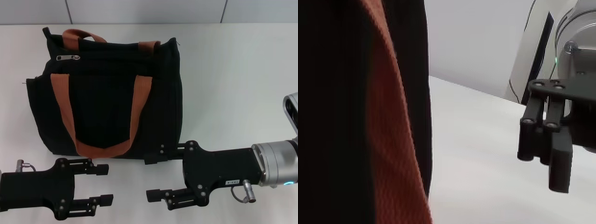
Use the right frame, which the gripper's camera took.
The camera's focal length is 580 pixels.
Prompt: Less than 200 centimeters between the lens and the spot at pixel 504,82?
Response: Yep.

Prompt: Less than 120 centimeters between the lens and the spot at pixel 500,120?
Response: Yep.

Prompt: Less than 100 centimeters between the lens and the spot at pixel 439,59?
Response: Yep.

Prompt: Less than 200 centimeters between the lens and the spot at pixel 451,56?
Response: Yep.

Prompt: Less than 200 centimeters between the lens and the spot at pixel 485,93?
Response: Yep.

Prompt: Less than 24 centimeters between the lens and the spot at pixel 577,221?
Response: Nope.

